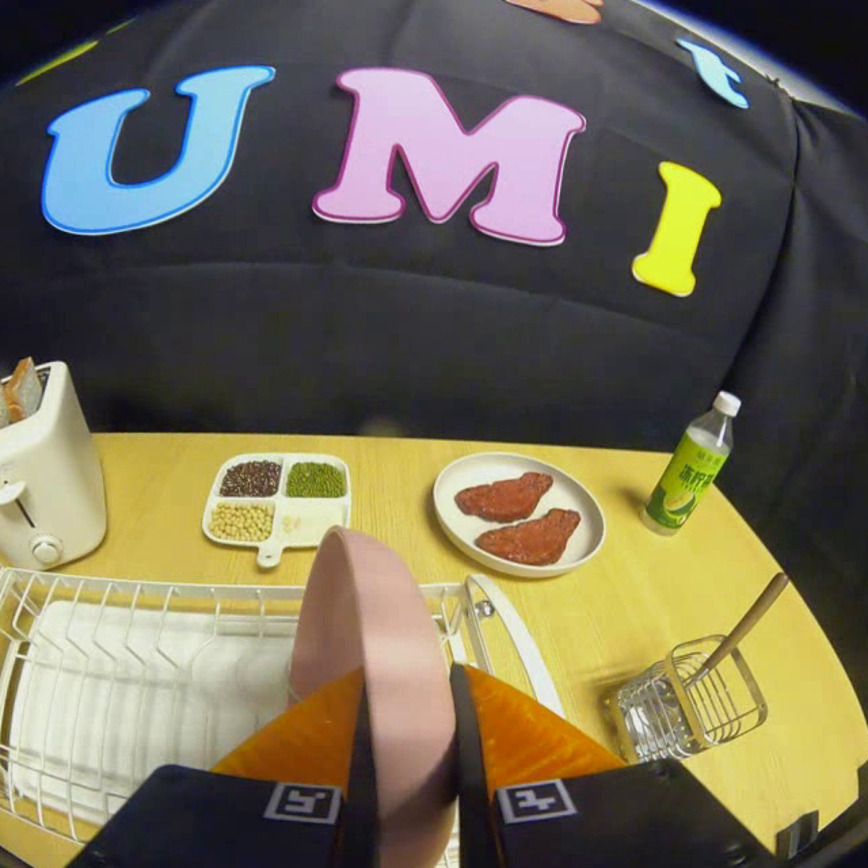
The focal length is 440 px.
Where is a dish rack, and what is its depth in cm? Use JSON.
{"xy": [122, 673], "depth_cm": 27.0}
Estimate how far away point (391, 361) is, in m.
0.588
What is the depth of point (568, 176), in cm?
43.5
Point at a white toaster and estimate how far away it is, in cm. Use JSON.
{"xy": [45, 456], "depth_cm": 27.5}
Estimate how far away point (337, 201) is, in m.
0.415
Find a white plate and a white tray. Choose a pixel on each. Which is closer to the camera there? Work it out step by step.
White plate: pixel (491, 465), depth ~ 53.9 cm
White tray: pixel (316, 513), depth ~ 44.5 cm
Depths: 44.5 < 53.9
Answer: white tray
